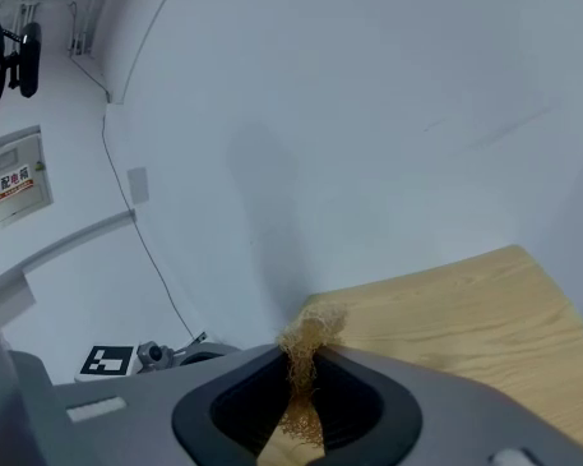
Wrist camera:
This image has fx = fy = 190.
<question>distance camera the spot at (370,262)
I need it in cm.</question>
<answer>About 46.4 centimeters</answer>
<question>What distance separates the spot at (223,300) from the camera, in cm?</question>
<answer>About 87.6 centimeters</answer>
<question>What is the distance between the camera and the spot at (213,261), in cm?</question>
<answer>About 79.2 centimeters</answer>
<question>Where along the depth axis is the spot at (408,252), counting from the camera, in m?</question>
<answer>About 0.408 meters</answer>
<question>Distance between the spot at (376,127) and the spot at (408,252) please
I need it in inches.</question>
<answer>About 11.3 inches</answer>
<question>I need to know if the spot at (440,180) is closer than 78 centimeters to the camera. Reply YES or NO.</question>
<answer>YES</answer>
